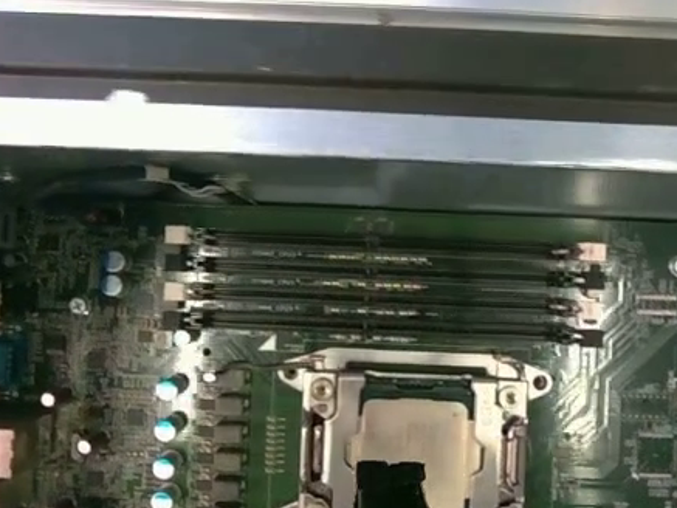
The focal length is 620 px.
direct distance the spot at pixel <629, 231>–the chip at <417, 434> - 11.1 centimetres
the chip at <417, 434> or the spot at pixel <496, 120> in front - the spot at pixel <496, 120>
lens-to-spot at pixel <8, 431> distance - 20.5 centimetres
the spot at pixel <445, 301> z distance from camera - 23.1 centimetres
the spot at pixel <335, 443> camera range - 22.5 centimetres
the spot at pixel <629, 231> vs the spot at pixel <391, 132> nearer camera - the spot at pixel <391, 132>
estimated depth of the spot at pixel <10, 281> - 22.5 centimetres
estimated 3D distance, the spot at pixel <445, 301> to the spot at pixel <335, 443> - 6.6 centimetres
